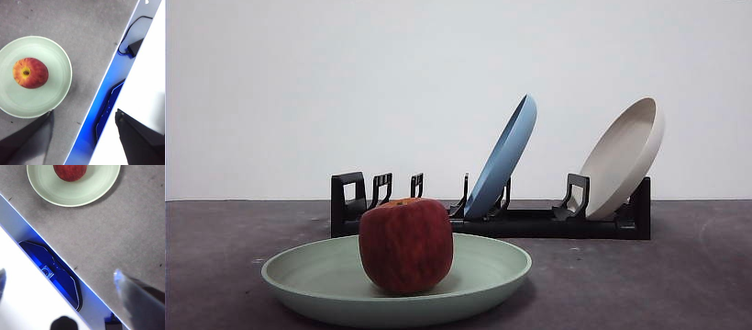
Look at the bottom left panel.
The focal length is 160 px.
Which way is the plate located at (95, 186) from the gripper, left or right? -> Right.
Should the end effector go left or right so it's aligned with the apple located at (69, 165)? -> Right.
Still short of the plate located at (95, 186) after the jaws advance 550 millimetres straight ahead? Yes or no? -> No.
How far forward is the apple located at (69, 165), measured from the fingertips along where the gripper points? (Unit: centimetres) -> 21.8 centimetres.
